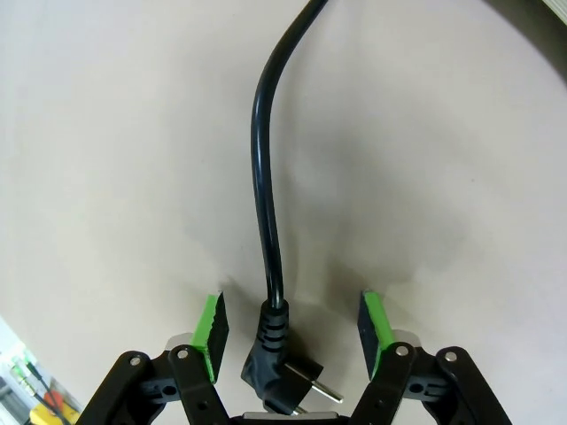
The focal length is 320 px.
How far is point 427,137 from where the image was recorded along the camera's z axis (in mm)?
129

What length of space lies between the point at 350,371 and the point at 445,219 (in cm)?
9.5

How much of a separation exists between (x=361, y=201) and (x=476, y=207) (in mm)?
56

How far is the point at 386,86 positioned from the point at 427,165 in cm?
3.9

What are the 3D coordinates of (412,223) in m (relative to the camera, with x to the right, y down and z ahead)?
(0.059, 0.002, 0.139)

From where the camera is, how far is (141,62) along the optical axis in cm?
14.3

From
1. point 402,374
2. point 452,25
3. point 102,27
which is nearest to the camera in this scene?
point 402,374

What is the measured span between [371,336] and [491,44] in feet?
0.47

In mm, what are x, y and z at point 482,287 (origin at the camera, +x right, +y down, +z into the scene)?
(101, 34, 138)

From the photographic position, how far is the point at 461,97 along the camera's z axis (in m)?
0.12

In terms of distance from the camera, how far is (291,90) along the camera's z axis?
135 millimetres

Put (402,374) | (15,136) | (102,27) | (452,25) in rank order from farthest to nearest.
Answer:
(15,136), (102,27), (452,25), (402,374)

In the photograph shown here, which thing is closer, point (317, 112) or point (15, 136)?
point (317, 112)

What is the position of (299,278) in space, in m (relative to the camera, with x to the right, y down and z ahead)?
(0.008, 0.029, 0.153)

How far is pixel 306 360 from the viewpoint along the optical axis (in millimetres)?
148

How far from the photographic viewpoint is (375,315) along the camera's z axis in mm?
118

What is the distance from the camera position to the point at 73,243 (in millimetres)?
174

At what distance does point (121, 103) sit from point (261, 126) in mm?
90

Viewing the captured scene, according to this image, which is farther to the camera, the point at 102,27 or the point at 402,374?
the point at 102,27

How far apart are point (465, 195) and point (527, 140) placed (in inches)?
1.78

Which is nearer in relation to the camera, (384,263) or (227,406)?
(384,263)

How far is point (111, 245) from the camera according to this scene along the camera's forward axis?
0.553 ft

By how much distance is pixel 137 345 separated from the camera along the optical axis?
18.1 cm
